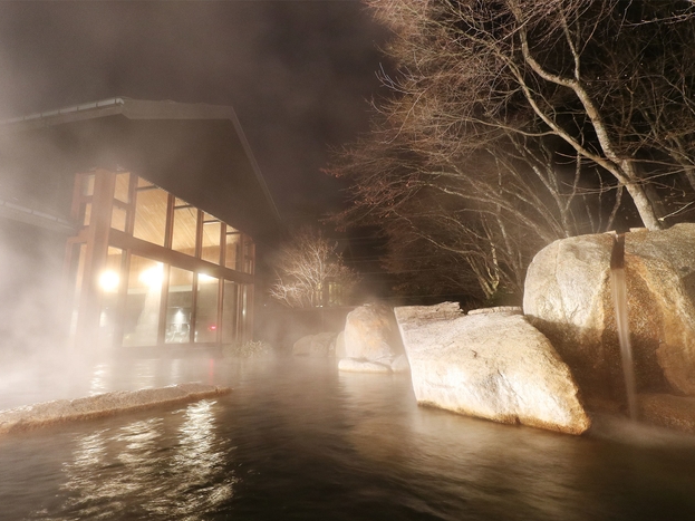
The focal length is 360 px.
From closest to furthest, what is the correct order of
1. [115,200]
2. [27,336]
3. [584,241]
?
[584,241] → [27,336] → [115,200]

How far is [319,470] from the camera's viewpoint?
9.09ft

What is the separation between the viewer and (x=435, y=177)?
10128mm

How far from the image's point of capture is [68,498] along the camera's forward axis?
87.3 inches

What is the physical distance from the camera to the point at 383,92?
805 centimetres

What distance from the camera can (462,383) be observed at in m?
4.32

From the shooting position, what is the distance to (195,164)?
13.6m

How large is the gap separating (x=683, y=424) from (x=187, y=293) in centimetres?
1305

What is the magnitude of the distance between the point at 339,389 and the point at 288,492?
4109 millimetres

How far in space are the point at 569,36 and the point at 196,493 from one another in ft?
25.5

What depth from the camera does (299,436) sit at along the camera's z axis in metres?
3.61

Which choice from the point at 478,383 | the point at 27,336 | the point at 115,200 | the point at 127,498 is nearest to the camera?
the point at 127,498

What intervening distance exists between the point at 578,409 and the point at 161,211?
12.7m

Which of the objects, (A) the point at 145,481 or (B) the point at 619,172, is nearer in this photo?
(A) the point at 145,481

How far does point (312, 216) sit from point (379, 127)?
623 inches

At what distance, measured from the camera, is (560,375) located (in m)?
3.70

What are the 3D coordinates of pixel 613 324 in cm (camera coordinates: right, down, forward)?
(325, 78, 452)

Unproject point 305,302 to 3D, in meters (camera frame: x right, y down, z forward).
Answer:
(-2.25, 2.21, 18.70)

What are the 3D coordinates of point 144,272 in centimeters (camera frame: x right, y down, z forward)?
(-663, 40, 1147)

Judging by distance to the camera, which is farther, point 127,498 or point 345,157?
point 345,157

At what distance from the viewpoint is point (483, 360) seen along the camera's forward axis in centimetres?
417

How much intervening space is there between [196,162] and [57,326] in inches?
294

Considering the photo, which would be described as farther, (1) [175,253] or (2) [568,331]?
(1) [175,253]
